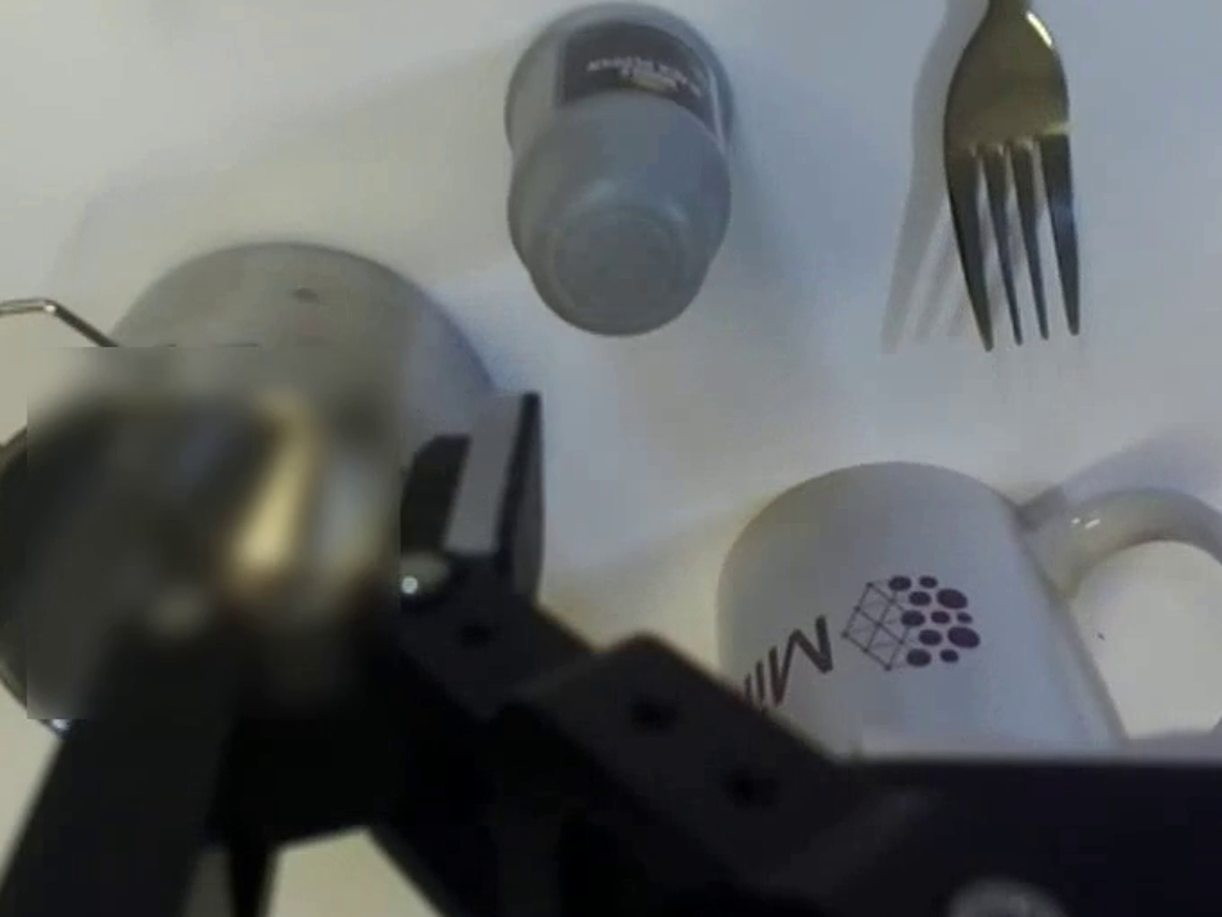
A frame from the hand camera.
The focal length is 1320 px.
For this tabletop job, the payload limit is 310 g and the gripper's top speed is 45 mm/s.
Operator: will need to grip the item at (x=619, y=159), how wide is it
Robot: approx. 3.4 cm
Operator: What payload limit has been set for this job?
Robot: The payload limit is 310 g.
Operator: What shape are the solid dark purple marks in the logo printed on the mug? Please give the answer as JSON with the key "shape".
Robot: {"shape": "round"}
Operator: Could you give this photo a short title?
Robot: Gripper above mugs and a fork
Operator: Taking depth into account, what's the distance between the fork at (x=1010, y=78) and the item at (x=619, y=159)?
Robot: approx. 9.1 cm
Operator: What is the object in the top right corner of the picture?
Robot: It is a metal fork with its tines pointing down.
